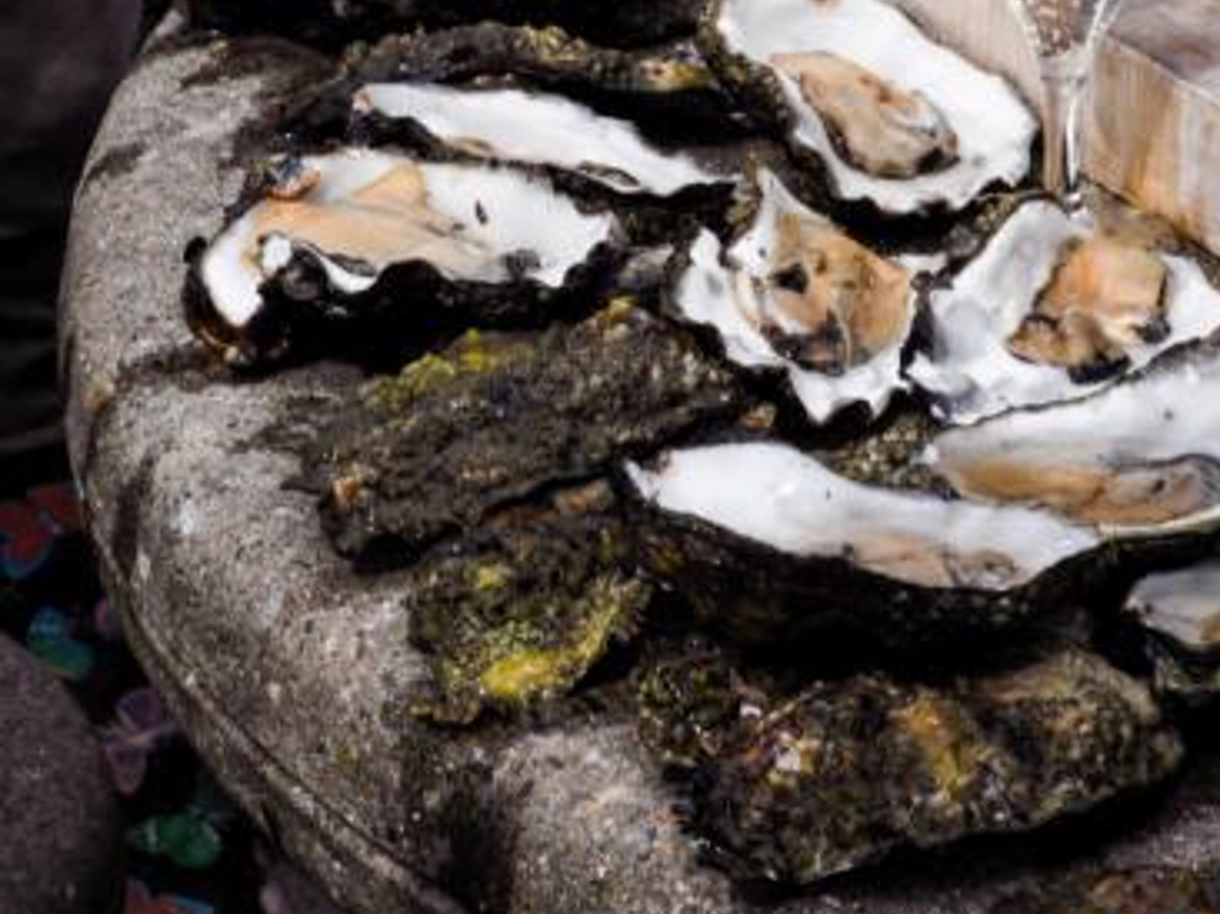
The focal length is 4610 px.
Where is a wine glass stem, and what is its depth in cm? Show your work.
Location: (1065, 125)
Edges: (1065, 201), (1068, 55)
Span in pixels = √((1068 - 1065)² + (201 - 55)²) = 146 px
Real span ≈ 3.7 cm
Distance from the camera = focal length × real span / span in pixels = 4610 × 3.7 / 146 = 116.8 cm
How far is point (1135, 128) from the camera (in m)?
1.235
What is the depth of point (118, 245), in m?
1.207
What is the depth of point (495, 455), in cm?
107.3
